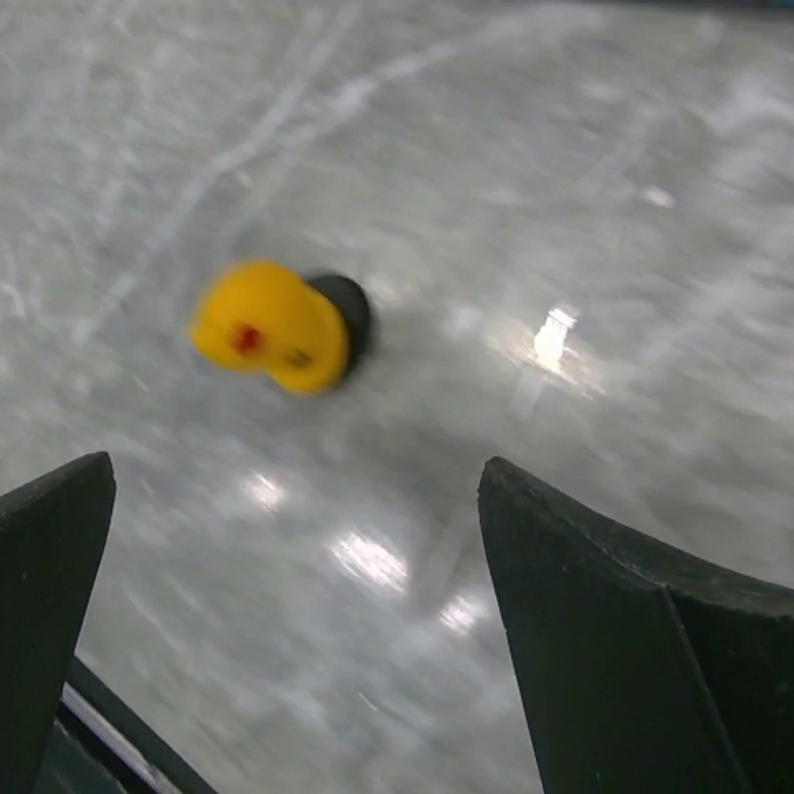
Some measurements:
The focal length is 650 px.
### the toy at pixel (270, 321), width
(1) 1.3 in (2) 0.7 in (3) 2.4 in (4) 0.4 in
1

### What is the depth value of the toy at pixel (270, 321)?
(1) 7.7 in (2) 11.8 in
1

